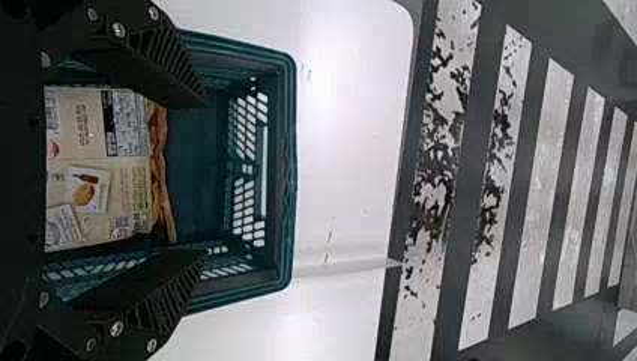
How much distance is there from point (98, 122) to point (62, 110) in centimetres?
2.7

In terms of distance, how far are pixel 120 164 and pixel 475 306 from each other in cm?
259.9

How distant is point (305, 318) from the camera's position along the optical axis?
506 mm

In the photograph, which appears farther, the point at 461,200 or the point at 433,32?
the point at 461,200

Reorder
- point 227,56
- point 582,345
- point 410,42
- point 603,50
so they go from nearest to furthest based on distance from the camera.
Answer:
point 227,56
point 410,42
point 603,50
point 582,345

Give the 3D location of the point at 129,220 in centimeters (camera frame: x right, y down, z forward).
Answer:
(-18.3, 4.0, 31.4)

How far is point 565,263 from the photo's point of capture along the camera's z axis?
3.328m

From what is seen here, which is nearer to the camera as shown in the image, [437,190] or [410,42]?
[410,42]

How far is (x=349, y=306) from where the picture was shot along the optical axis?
555mm

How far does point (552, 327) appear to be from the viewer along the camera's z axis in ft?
10.830

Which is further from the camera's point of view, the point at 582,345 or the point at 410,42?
the point at 582,345

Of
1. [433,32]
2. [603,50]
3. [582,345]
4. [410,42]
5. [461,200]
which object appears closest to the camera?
[410,42]

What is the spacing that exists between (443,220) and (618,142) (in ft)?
11.507

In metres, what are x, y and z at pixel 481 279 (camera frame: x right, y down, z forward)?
(1.179, 0.725, 2.344)

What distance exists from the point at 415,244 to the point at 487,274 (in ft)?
3.069

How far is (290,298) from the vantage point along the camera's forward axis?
0.486 m

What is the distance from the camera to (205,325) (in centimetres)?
41.6

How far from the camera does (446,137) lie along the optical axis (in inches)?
75.42

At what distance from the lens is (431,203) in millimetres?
1902

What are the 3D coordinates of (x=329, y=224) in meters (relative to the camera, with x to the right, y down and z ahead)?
(0.018, 0.073, 0.516)

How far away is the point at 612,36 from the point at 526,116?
198.8cm

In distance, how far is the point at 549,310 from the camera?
10.488ft

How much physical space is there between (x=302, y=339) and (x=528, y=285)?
3051mm
